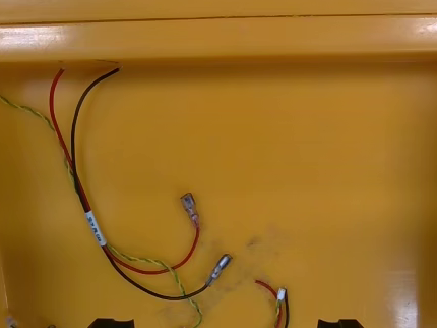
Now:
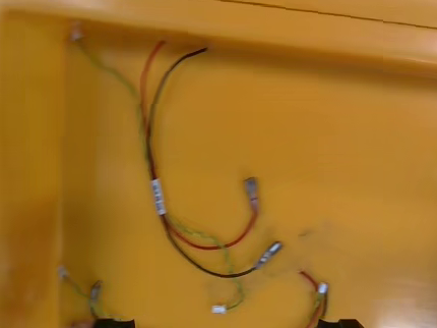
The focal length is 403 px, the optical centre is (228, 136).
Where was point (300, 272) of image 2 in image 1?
[255, 281]
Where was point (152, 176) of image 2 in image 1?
[85, 209]
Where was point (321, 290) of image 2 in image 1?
[280, 297]
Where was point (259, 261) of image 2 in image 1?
[211, 277]
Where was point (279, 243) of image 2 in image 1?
[228, 256]
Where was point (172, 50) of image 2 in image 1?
[80, 77]
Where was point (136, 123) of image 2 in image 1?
[59, 157]
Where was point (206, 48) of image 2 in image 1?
[118, 69]
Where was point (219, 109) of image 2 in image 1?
[140, 129]
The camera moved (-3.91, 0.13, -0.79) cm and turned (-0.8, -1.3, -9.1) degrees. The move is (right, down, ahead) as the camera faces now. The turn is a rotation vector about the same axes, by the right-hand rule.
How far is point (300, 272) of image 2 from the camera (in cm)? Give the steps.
Match in image 1: (255, 281)
Lens distortion: small
Without the rotation = (255, 281) rotated by (0.8, 1.3, 9.1) degrees = (241, 278)
Shift in x = 241 - 300 = -59 px
Pixels from centre = 241 - 228 = 13 px
Depth = (focal length × move right - pixels from centre × move ahead) / shift = (403 × (-3.91) - 13 × (-0.79)) / (-59) = (-1575.73 - (-10.27)) / (-59) = -1565.46 / (-59) = 26.5 cm
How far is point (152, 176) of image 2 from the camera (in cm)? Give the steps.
Match in image 1: (85, 209)
Lens distortion: small
Without the rotation = (85, 209) rotated by (0.8, 1.3, 9.1) degrees = (86, 180)
Shift in x = 86 - 152 = -66 px
Pixels from centre = 86 - 228 = -142 px
Depth = (focal length × move right - pixels from centre × move ahead) / shift = (403 × (-3.91) - (-142) × (-0.79)) / (-66) = (-1575.73 - 112.18) / (-66) = -1687.91 / (-66) = 25.6 cm
